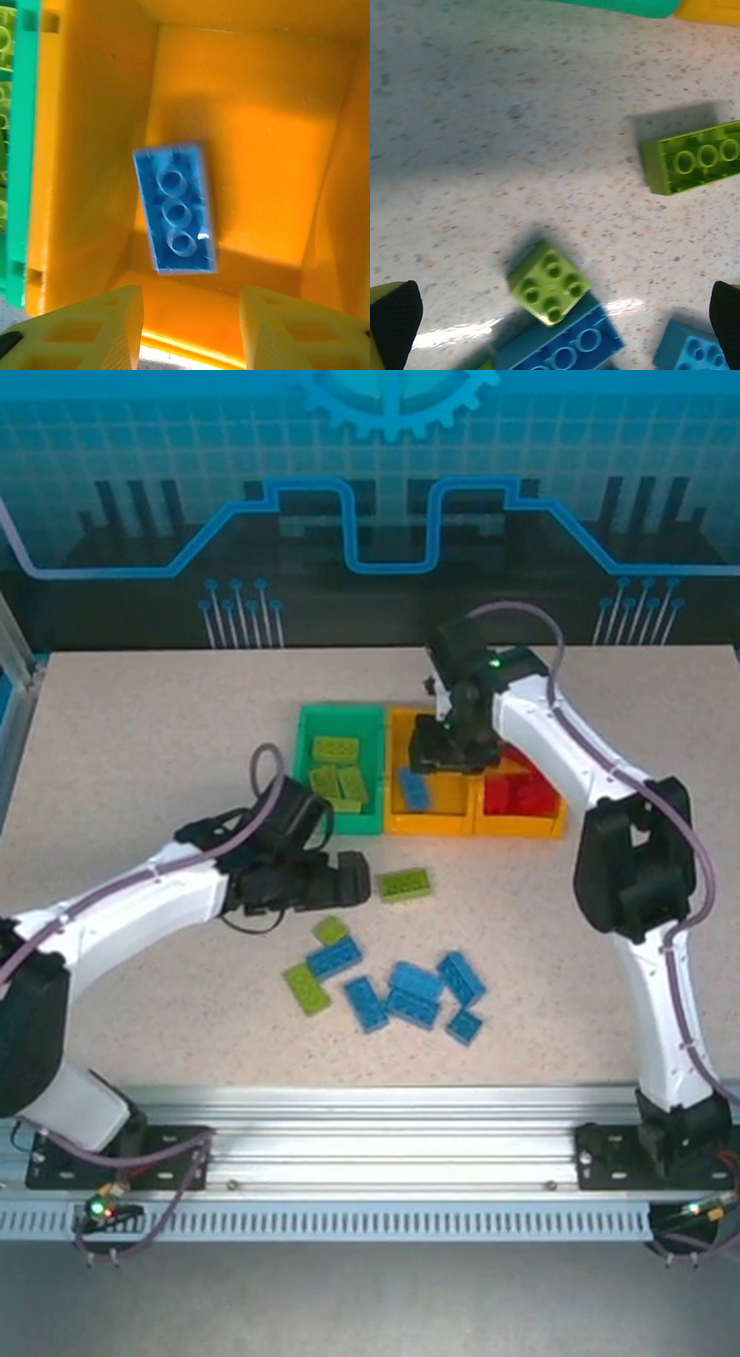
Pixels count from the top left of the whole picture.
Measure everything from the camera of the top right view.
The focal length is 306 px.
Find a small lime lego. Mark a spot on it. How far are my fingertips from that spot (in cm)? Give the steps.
Where the fingertips would meet: at (565, 299), depth ~ 9.3 cm
Small lime lego: at (548, 281), depth ~ 15.6 cm
Ahead = object depth - fingertip depth = 15.6 - 9.3 = 6.3 cm
Right of the fingertips ~ -0.8 cm
Down from the fingertips ~ 1.4 cm
Distance = sqrt(ahead**2 + right**2 + down**2) = sqrt(6.3**2 + (-0.8)**2 + 1.4**2) = 6.5 cm
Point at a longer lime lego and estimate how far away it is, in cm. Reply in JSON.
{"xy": [699, 156], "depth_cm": 17.2}
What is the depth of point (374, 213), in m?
0.149
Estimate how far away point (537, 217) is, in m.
0.171
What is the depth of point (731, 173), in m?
0.180
